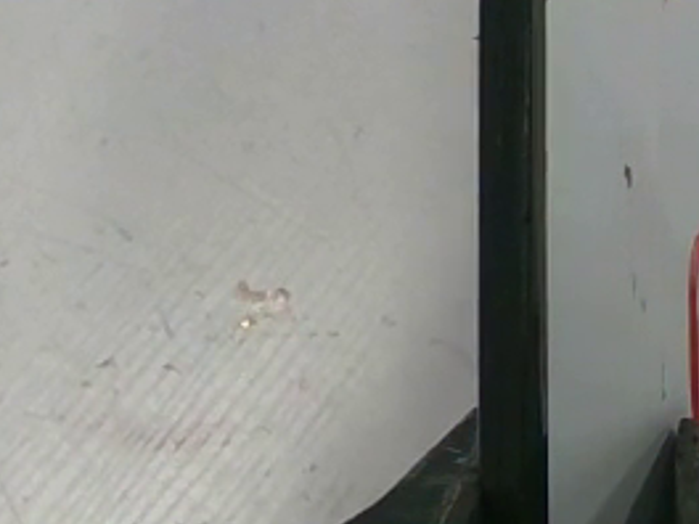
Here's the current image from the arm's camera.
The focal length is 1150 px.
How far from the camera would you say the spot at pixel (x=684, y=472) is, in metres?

About 0.117 metres.

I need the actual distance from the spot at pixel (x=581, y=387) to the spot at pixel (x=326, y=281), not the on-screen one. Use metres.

About 0.237 metres.

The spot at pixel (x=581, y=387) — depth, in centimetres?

About 12.2 centimetres.

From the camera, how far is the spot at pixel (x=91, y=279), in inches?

About 14.0 inches.

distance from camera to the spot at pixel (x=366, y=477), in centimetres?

About 34.9 centimetres.

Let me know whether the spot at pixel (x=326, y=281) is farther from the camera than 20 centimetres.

Yes.

